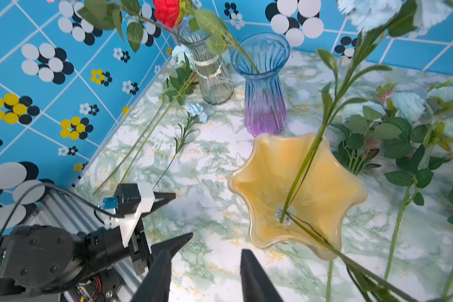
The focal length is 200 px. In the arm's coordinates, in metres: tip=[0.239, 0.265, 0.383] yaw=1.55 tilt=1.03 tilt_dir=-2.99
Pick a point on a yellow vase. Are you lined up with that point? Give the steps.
Yellow vase: at (332, 190)
Going straight down, the gripper lands at: (250, 273)
Error right in the image ≈ 0.121 m
Error up in the image ≈ 0.083 m
Image right, in the arm's axes = (cos(yaw), sin(yaw)) = (cos(1.55), sin(1.55)) = (0.021, 1.000)
Image up, in the arm's axes = (-sin(yaw), cos(yaw)) = (-1.000, 0.021)
Move = error right × image right + error up × image up = 0.121 × (0.021, 1.000) + 0.083 × (-1.000, 0.021) = (-0.080, 0.123) m
New position = tip + move = (0.239, 0.265) + (-0.080, 0.123) = (0.159, 0.388) m
Distance to move = √((-0.080)² + 0.123²) = 0.147 m
Lined up (within 0.02 m)? 0.147 ≥ 0.02, so no
